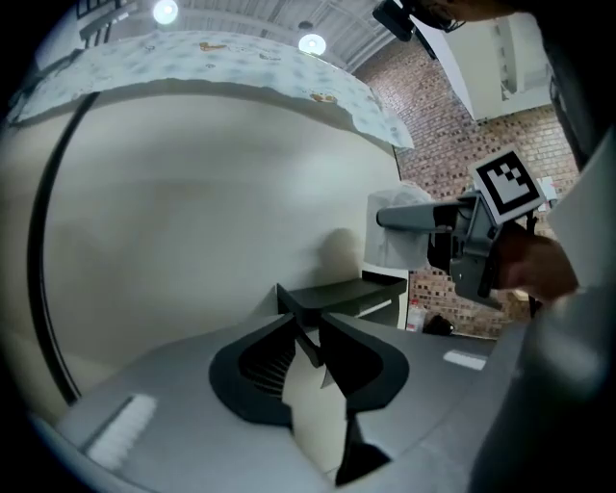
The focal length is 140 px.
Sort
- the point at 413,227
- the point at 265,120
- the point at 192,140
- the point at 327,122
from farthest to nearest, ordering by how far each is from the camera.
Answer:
the point at 327,122 > the point at 265,120 > the point at 192,140 > the point at 413,227

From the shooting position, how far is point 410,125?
1686mm

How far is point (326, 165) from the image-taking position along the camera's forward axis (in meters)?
0.27

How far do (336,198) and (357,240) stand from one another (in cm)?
9.6

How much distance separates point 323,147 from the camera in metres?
0.27

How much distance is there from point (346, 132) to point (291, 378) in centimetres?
56.2

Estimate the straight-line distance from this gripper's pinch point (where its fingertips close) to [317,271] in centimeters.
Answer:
13.8

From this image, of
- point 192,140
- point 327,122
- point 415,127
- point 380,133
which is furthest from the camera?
point 415,127

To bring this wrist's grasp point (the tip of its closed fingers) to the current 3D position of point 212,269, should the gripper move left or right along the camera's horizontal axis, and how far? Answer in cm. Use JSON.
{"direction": "left", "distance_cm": 13.9}

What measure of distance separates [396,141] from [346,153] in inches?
9.81

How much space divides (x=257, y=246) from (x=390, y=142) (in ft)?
1.60

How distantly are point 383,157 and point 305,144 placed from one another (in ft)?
0.91

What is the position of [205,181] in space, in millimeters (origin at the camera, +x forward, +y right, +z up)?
(173, -149, 91)

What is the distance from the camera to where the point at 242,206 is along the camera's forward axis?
0.20 meters

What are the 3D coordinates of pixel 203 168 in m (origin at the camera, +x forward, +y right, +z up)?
(0.171, -0.155, 0.111)

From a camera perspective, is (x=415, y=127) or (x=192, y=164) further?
(x=415, y=127)

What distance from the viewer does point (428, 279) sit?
1545 millimetres

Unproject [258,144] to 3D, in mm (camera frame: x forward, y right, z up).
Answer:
(211, -86, 169)

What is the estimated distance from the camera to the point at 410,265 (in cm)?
16.1

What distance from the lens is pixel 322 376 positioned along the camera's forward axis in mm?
239

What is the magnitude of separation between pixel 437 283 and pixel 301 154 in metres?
2.12

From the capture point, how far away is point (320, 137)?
0.27 meters

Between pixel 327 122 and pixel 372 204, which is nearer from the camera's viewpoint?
pixel 372 204

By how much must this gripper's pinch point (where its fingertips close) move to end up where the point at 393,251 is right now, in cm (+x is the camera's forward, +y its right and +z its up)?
(5.5, 9.6, 4.5)

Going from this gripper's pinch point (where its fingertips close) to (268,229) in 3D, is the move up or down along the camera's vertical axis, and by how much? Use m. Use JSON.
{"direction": "up", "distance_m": 0.076}

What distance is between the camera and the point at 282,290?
18.8cm

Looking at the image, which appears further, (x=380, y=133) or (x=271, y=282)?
(x=380, y=133)
